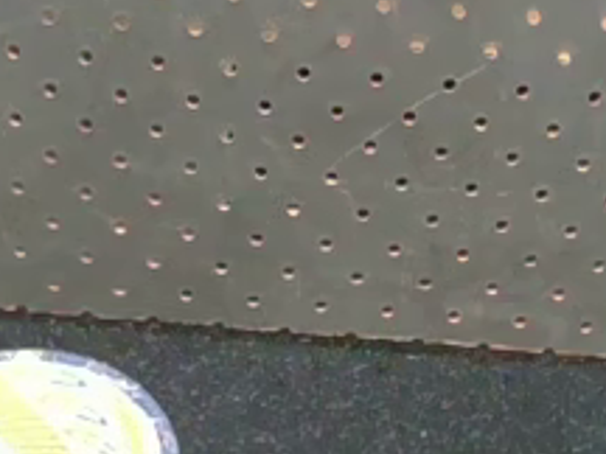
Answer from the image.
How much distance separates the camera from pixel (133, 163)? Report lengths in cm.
I'd say 33.6 centimetres.
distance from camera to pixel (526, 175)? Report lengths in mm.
The camera is 330 millimetres from pixel (526, 175).
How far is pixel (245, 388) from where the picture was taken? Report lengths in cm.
Somewhere near 33.5 centimetres.
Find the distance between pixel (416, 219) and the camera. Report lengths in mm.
Close to 338 millimetres.
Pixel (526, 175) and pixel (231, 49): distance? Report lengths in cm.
About 11.4 centimetres.
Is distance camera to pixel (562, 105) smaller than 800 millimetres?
yes
